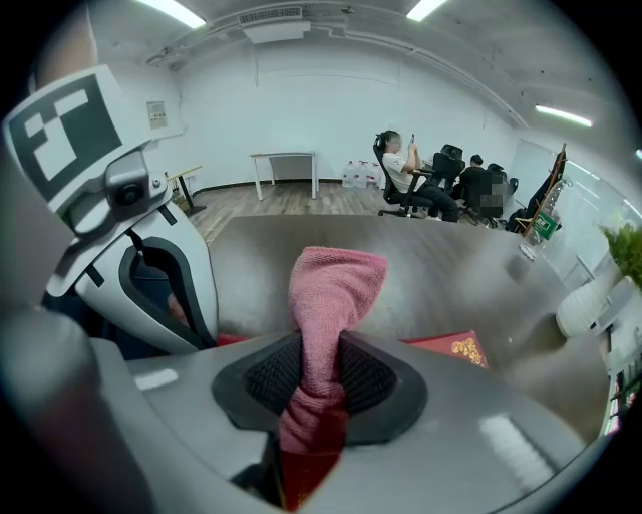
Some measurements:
viewer distance to the cloth at 337,287 - 4.3 inches
range to the spot at pixel 192,188 - 100.7 inches
the spot at pixel 377,164 depth estimate - 100.4 inches
the spot at pixel 380,229 depth from viewpoint - 12.6 inches
